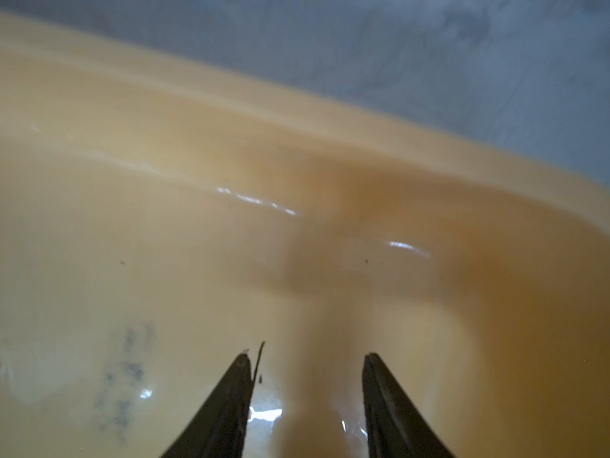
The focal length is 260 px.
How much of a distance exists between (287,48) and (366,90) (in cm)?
4.3

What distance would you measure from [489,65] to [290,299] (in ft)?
0.46

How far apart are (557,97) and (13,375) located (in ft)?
0.96

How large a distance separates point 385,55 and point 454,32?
3.4 cm

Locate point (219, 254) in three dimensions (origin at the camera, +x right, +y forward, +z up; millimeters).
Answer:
(-42, 126, -11)

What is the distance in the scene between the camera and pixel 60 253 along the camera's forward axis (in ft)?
0.41

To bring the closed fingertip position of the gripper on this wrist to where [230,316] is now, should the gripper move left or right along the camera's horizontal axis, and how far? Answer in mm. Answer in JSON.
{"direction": "left", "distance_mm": 39}

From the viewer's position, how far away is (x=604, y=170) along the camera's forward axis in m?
0.12

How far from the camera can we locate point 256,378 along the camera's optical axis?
0.12 metres

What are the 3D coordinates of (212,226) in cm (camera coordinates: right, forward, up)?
(-4.5, 12.4, 0.1)

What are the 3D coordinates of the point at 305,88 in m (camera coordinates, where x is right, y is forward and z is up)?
(0.001, 0.124, 0.064)

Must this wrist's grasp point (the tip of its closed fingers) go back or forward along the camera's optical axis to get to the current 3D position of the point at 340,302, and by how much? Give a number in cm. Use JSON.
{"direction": "forward", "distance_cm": 2.5}

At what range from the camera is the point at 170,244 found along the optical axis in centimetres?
12.5

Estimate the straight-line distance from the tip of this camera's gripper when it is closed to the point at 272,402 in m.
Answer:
0.04

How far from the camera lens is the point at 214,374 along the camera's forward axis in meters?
0.13

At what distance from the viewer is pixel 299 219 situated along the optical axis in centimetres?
12.1

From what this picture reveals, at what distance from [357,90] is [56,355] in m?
0.19

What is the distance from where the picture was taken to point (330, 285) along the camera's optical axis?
121 millimetres

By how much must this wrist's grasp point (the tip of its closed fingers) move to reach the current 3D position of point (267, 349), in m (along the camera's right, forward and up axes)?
(-0.019, 0.028, -0.004)

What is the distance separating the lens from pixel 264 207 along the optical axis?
0.12 meters

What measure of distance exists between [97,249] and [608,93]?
251 mm

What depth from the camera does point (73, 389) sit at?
130 millimetres
